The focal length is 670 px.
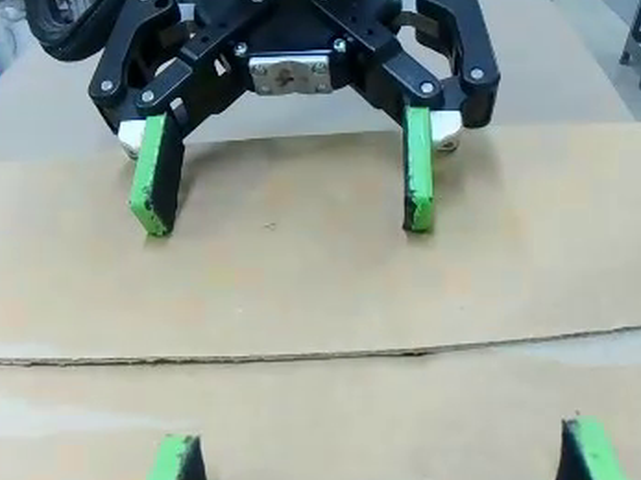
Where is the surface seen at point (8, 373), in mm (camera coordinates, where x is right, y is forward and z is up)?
(-95, 185, -40)

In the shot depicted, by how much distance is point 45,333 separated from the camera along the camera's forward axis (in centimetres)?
19.7

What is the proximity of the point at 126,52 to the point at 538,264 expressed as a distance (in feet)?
0.547

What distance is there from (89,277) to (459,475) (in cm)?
13.7

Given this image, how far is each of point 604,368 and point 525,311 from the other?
0.099 feet

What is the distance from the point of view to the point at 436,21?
24.9 cm

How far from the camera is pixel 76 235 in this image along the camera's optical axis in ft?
0.775

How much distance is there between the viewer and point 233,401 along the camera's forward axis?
0.174 meters

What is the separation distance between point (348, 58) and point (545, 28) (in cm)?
46.0

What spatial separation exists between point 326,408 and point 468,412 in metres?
0.037

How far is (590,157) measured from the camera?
0.822ft

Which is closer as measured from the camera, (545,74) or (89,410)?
(89,410)

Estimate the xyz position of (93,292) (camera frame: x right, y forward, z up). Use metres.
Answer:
(-0.075, 0.212, -0.017)

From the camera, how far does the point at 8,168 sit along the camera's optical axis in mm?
282

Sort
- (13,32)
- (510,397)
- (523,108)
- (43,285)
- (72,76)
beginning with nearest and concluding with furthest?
(510,397) → (43,285) → (523,108) → (72,76) → (13,32)

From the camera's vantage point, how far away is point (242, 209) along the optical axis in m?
0.240

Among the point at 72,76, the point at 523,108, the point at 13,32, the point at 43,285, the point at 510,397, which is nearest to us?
the point at 510,397

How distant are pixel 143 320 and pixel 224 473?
0.063 m

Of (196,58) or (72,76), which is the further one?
(72,76)

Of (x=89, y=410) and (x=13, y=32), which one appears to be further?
(x=13, y=32)

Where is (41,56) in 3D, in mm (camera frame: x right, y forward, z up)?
(-301, 659, 197)

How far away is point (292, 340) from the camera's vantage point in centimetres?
18.9

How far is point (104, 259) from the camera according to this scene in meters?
0.224
